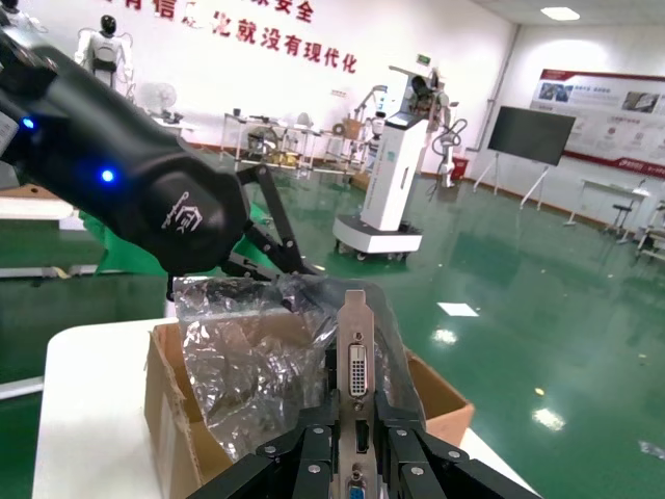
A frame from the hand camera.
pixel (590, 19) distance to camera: 5.718 meters
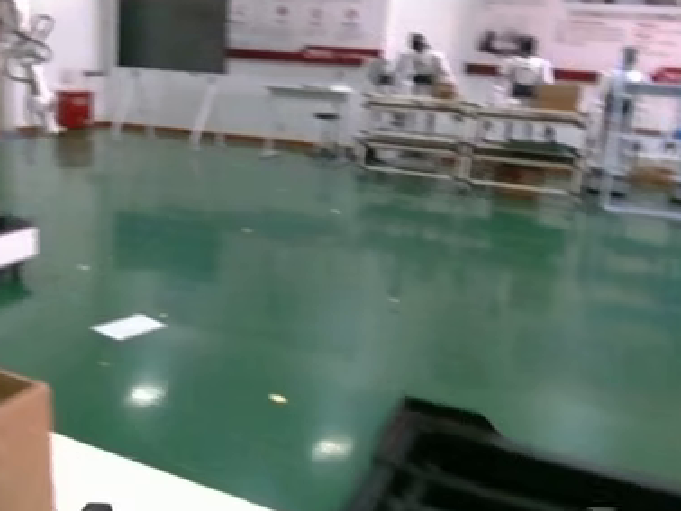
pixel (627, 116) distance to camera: 5.737 meters
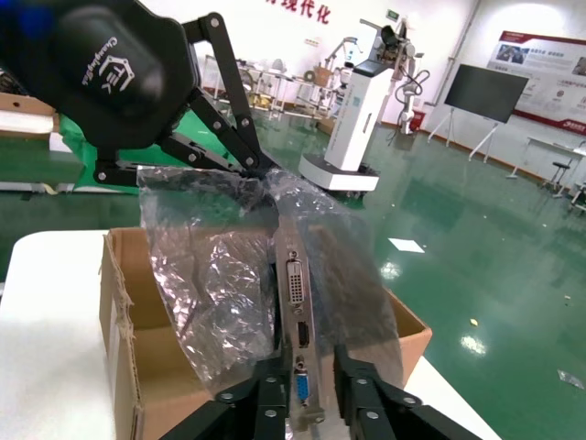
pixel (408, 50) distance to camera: 2.871 meters
